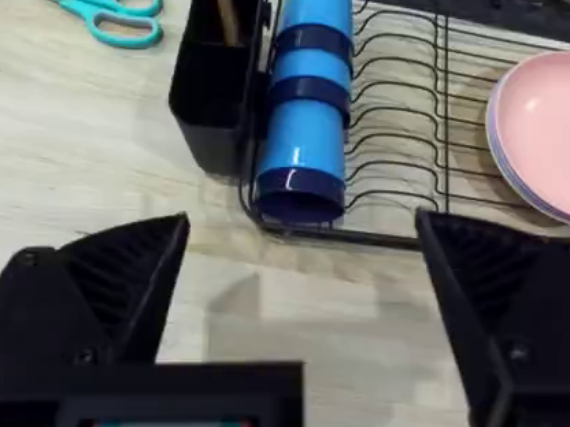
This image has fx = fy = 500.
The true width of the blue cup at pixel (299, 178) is 0.065 m.
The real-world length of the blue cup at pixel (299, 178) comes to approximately 0.105 m.
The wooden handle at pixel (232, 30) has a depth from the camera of 0.418 m.
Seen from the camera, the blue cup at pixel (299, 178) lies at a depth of 0.378 m.
